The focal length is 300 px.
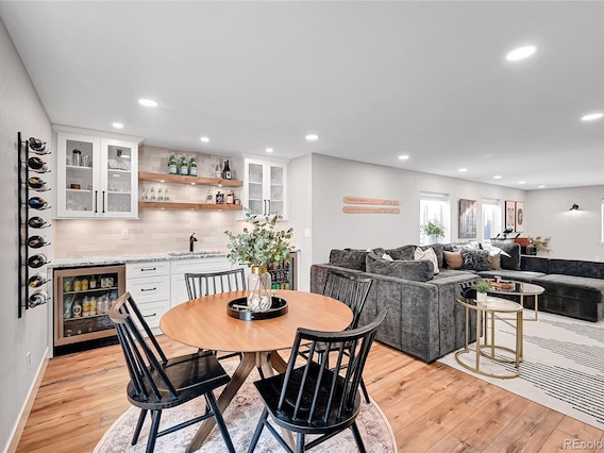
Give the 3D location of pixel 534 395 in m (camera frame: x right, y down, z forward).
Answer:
(1.80, 1.31, 2.41)

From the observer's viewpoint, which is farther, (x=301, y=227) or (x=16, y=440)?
(x=301, y=227)

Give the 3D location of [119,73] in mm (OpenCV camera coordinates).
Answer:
(-1310, -1095, 2130)

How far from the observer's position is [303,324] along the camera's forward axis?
180 cm

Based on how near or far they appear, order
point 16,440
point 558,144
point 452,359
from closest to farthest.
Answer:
point 16,440, point 452,359, point 558,144

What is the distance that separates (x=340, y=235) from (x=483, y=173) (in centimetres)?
373

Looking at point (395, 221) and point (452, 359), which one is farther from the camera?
point (395, 221)

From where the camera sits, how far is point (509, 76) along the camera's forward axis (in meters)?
2.25

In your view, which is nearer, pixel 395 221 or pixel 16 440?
pixel 16 440

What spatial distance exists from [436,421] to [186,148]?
4.13 metres

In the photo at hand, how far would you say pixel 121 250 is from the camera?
3.83 metres

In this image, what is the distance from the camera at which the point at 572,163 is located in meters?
5.39

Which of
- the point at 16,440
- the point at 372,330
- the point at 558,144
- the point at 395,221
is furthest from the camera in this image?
the point at 395,221

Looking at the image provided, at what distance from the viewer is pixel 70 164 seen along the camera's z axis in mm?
3292

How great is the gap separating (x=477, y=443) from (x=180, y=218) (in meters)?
4.00

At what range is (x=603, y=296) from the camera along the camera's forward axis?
413 cm

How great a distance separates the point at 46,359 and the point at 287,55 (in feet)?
11.4

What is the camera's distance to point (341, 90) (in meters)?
2.46

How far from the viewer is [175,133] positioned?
11.7ft

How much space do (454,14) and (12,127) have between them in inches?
102

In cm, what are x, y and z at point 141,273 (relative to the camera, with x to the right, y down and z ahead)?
(-186, 55, 344)

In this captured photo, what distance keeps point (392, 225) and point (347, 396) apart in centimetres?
448

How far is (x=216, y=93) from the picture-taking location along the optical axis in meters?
2.47
